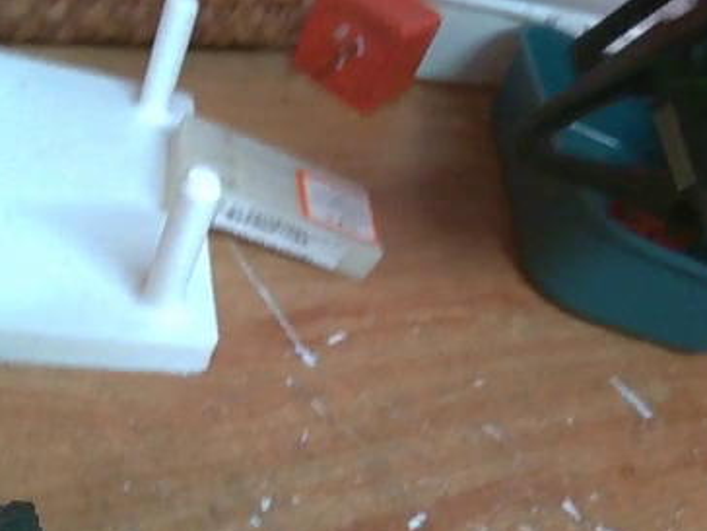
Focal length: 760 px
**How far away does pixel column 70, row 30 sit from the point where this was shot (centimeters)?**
37.8cm

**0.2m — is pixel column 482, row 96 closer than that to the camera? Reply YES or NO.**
NO

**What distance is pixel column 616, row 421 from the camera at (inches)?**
13.9in

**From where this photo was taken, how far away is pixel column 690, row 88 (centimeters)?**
21.3cm

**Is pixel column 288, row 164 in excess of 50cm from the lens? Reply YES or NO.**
NO

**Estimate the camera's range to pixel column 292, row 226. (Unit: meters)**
0.326m

